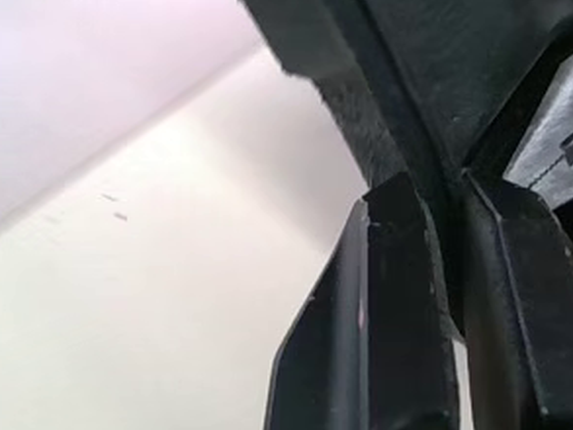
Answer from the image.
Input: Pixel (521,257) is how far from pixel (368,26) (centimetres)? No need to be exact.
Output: 3 cm
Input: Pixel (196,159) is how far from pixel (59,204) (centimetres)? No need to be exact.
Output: 4 cm
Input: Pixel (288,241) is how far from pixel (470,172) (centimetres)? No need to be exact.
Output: 9 cm
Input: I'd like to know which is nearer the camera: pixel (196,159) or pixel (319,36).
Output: pixel (319,36)
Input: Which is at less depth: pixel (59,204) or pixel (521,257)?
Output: pixel (521,257)
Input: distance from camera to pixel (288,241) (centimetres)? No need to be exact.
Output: 18 cm
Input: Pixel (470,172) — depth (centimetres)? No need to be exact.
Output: 10 cm
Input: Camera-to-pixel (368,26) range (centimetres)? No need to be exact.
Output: 9 cm
